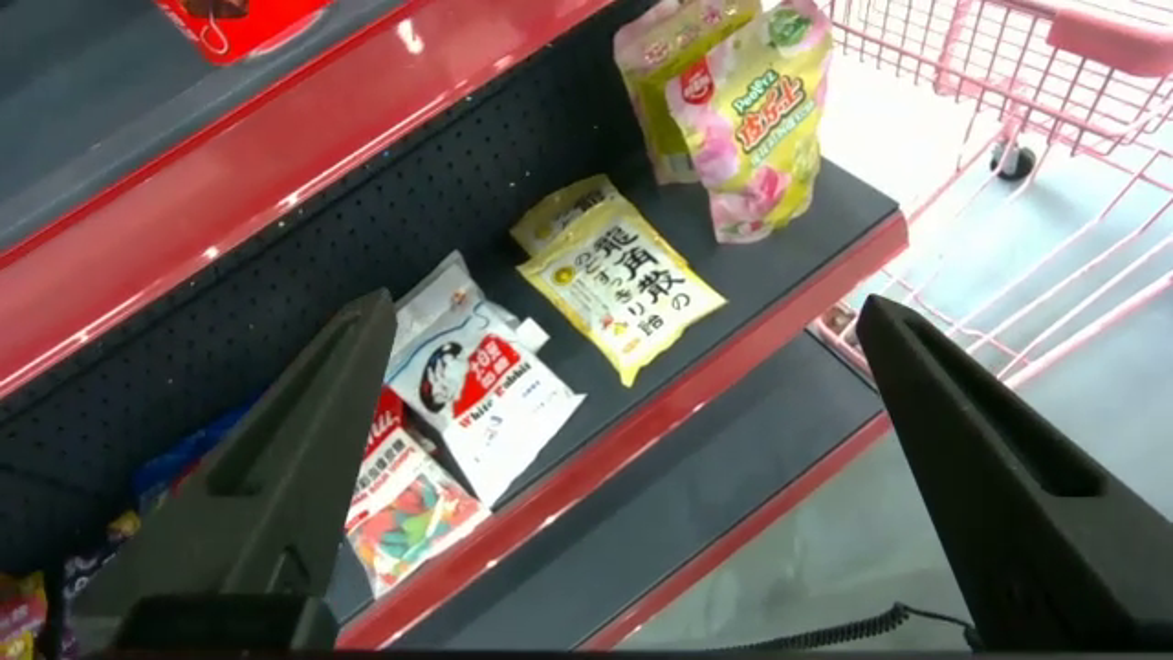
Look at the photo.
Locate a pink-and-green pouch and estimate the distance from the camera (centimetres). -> x=761, y=110, 54.4 cm
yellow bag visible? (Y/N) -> Y
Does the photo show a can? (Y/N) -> N
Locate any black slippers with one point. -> I'd need a view that shows the black slippers, and this one doesn't.
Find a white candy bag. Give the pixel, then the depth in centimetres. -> x=481, y=389, 58.8 cm
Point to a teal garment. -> I can't answer that: there isn't a teal garment in the photo.
